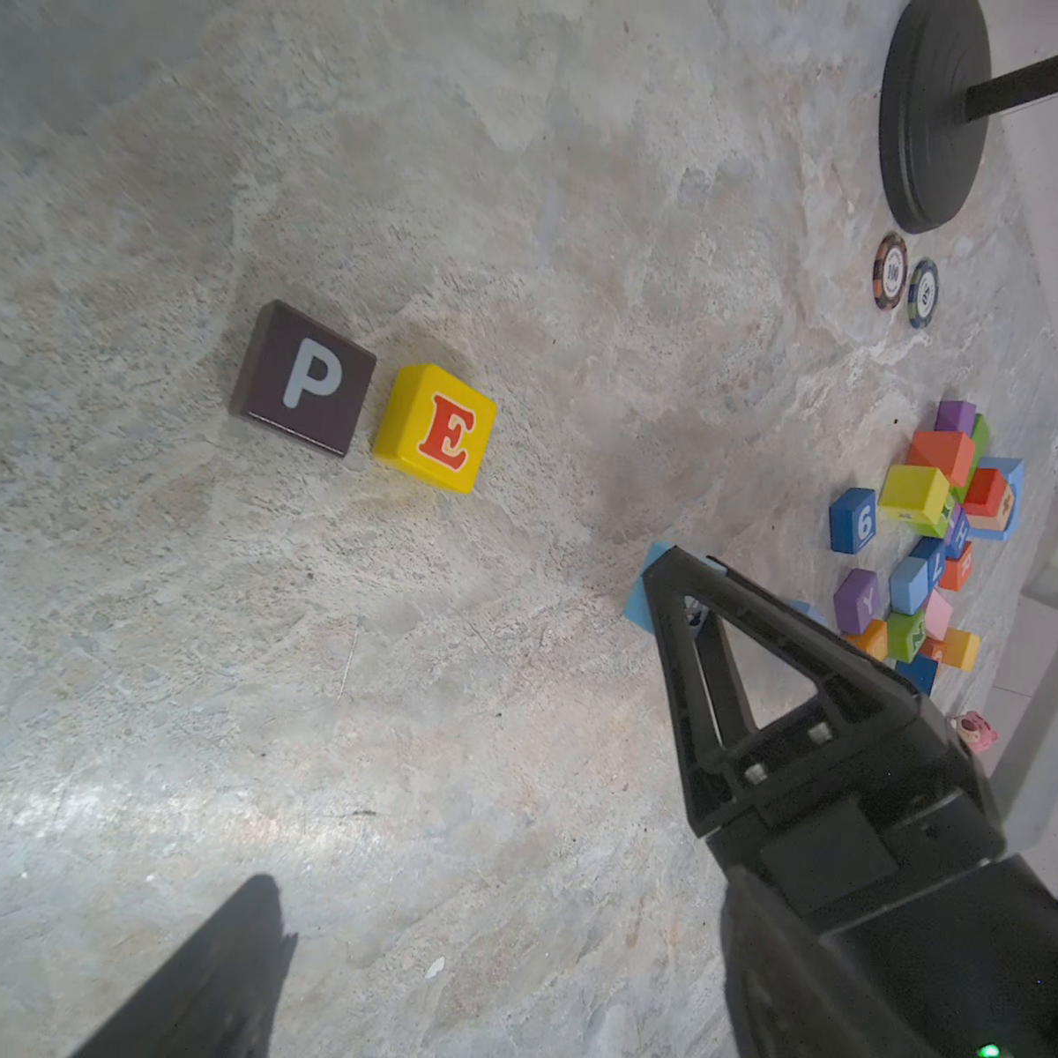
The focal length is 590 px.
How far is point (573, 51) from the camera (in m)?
0.200
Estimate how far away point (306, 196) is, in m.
0.160
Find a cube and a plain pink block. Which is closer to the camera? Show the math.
Cube: pixel (857, 504), depth ~ 36.1 cm
Plain pink block: pixel (939, 611), depth ~ 47.7 cm
Compare the depths: 36.1 < 47.7
Answer: cube
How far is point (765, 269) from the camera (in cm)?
28.6
